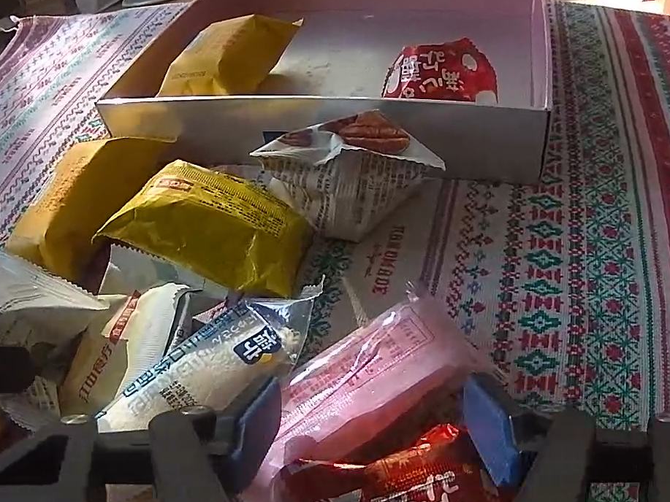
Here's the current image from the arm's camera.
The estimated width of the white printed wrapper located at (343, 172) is 5.7 centimetres.
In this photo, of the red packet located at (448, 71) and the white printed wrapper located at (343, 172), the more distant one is the red packet.
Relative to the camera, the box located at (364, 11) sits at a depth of 40.0 centimetres.
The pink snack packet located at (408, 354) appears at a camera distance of 17.7 centimetres.
